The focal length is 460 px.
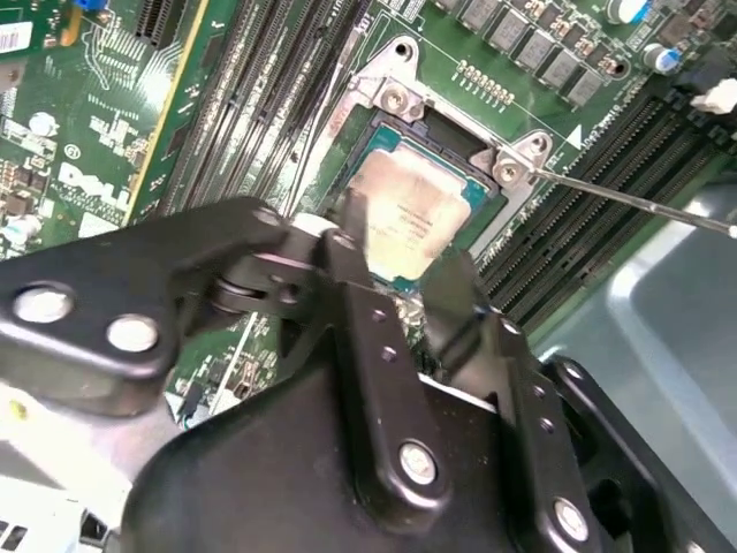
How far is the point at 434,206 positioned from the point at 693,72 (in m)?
0.085

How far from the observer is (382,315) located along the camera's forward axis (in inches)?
3.47

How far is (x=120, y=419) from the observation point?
62 millimetres

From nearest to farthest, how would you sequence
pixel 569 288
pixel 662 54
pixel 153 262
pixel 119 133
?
pixel 153 262, pixel 662 54, pixel 119 133, pixel 569 288

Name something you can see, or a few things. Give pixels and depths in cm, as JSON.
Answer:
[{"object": "single black socket", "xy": [449, 141], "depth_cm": 15.6}]

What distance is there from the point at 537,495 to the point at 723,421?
9.9 cm

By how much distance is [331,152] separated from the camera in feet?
0.520

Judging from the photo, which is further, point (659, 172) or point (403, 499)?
point (659, 172)

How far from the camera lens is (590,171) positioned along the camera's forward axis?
15.9cm

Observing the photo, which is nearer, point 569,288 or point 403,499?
point 403,499

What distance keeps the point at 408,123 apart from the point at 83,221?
129 mm

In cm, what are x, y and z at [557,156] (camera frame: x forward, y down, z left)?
(15.9, -4.1, -6.7)

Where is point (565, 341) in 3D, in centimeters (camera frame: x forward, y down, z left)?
(19.4, 2.9, -8.5)

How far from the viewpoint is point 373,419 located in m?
0.065

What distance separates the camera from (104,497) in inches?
2.16

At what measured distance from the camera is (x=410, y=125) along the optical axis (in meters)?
0.152

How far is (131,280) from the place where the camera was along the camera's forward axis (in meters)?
0.070
